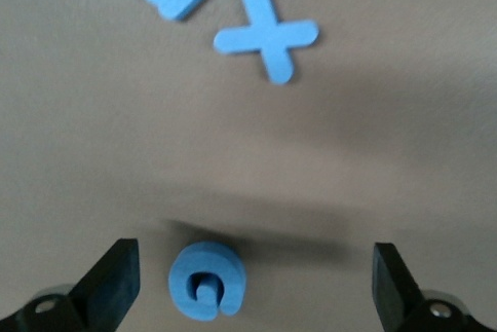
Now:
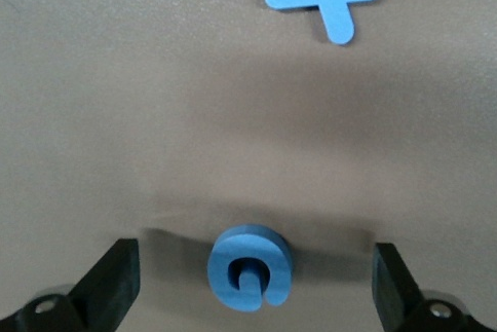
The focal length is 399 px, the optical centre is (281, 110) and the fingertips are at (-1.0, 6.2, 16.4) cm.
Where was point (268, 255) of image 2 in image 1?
[222, 269]
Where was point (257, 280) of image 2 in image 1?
[213, 292]
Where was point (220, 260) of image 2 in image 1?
[179, 274]
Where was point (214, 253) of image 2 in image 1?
[174, 266]
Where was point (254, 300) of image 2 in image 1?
[210, 311]
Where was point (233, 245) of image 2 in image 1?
[191, 260]
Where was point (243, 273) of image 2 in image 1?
[201, 286]
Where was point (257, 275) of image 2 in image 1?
[212, 288]
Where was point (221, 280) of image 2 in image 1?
[180, 292]
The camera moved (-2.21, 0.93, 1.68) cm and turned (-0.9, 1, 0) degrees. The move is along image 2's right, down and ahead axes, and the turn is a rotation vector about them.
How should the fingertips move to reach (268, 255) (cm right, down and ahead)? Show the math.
Same point in image 1: (222, 269)
Lens distortion: small
With the camera's turn undone = (222, 269) rotated by (0.9, -1, 0) degrees = (215, 262)
Shift in x = 215 - 268 = -53 px
Pixels from centre = 215 - 281 = -66 px
Depth = (focal length * move right - pixels from centre * move ahead) / shift = (399 * (-2.21) - (-66) * 1.68) / (-53) = (-881.79 - (-110.88)) / (-53) = -770.91 / (-53) = 14.5 cm
Right of the camera = (x - centre x) * depth / focal length = (268 - 281) * 14.5 / 399 = -0.5 cm
Down from the camera = (y - centre y) * depth / focal length = (255 - 110) * 14.5 / 399 = 5.3 cm
Offset = (right, down, depth) - fingertips = (-0.5, 5.3, 14.5) - (-1.0, 6.2, 16.4) = (0.5, -0.9, -1.9) cm
Would the fingertips close on that exact spot? maybe
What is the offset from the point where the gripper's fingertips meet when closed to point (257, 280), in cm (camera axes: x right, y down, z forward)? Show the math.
Same point in image 1: (213, 292)
Lens distortion: small
With the camera's turn undone = (213, 292) rotated by (0.9, -1, 0) degrees = (206, 285)
Shift in x = 206 - 257 = -51 px
Pixels from centre = 206 - 281 = -75 px
Depth = (focal length * move right - pixels from centre * move ahead) / shift = (399 * (-2.21) - (-75) * 1.68) / (-51) = (-881.79 - (-126)) / (-51) = -755.79 / (-51) = 14.8 cm
Right of the camera = (x - centre x) * depth / focal length = (257 - 281) * 14.8 / 399 = -0.9 cm
Down from the camera = (y - centre y) * depth / focal length = (280 - 110) * 14.8 / 399 = 6.3 cm
Offset = (right, down, depth) - fingertips = (-0.9, 6.3, 14.8) - (-1.0, 6.2, 16.4) = (0.1, 0.1, -1.6) cm
Would the fingertips close on that exact spot? yes
